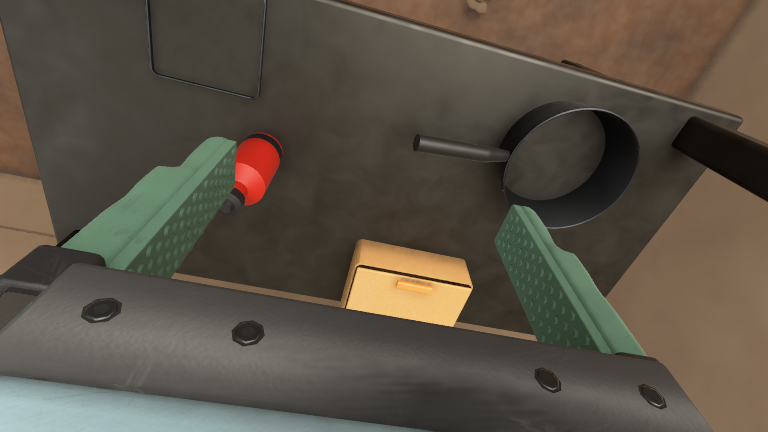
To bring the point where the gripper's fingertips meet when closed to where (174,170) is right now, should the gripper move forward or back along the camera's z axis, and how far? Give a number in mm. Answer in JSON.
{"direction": "back", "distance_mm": 42}

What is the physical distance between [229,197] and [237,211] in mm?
19

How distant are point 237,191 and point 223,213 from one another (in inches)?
1.20

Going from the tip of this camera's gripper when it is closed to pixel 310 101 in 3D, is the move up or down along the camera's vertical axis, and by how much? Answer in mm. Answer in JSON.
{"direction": "up", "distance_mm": 149}

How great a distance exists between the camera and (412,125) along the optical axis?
1.758 feet

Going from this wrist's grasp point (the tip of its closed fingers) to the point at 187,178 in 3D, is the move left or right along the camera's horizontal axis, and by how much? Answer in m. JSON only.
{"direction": "left", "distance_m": 0.054}

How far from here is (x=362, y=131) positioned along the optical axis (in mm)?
540

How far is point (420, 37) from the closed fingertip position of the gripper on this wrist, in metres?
0.392

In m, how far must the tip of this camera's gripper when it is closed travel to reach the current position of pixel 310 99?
0.404

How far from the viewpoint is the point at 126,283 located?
0.059 meters

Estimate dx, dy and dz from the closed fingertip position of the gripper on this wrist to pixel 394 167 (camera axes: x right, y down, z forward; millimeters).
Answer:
(19, -65, 418)

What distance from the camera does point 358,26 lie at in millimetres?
467

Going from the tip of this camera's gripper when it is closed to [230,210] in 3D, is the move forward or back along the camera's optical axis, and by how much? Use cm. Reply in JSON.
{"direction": "forward", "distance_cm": 26.8}

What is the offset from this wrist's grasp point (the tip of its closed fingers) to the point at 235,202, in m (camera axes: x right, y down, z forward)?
(-0.164, -0.007, 0.269)

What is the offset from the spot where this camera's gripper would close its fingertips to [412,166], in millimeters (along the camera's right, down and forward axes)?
(47, -67, 418)

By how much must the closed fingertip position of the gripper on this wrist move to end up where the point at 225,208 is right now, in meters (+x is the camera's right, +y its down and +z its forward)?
(-0.174, 0.000, 0.266)

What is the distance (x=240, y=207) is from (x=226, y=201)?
1.7cm

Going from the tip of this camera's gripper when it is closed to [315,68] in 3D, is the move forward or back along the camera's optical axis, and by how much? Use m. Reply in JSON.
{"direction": "forward", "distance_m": 0.340}

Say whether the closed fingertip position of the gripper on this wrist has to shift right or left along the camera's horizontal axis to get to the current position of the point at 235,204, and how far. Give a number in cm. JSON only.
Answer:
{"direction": "left", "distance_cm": 16.5}

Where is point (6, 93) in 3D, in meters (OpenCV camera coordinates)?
(-1.317, -0.427, 1.305)
